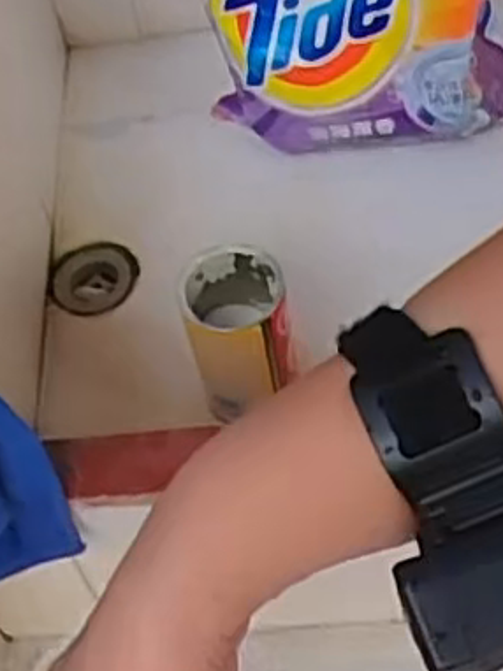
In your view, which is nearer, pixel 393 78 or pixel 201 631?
pixel 201 631

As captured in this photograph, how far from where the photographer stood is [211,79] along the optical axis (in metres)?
0.898

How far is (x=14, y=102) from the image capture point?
857 millimetres

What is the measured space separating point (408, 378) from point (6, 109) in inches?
24.80

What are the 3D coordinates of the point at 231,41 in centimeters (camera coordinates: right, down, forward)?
(-1.5, -21.2, 76.9)

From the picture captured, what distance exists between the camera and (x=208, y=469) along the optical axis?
1.005ft

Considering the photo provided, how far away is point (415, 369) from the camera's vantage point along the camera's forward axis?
0.294 meters

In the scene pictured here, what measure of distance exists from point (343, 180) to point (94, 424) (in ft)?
0.885

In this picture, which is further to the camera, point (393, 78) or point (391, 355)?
point (393, 78)

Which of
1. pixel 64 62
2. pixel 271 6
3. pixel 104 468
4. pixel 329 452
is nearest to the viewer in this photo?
pixel 329 452

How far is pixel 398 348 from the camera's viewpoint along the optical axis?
0.302m

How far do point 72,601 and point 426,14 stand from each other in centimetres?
45.2

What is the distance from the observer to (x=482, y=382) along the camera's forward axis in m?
0.285

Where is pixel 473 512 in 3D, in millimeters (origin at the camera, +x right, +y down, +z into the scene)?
(60, 48, 293)

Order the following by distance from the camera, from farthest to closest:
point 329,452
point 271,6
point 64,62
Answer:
1. point 64,62
2. point 271,6
3. point 329,452

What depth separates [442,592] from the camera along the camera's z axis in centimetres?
28.2

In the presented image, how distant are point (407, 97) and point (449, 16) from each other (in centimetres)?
6.7

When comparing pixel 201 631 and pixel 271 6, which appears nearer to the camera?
pixel 201 631

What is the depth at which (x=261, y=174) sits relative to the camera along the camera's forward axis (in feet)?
2.774

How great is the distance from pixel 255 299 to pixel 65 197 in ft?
0.788

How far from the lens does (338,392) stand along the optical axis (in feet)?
0.990

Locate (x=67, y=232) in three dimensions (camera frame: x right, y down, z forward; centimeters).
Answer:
(-14.4, -8.1, 83.3)

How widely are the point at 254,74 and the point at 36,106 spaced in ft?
0.659
